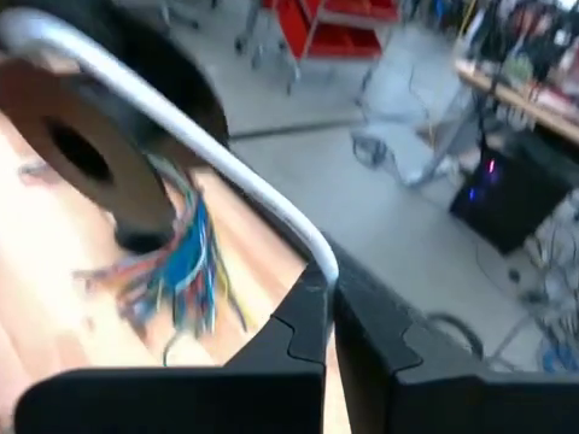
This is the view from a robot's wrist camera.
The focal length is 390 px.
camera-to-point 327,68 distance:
3.75 m
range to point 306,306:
0.08 m
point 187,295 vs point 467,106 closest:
point 187,295
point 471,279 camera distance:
1.94 m
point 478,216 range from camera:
2.31 m
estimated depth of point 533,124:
2.14 m
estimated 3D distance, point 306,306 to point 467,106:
2.66 m
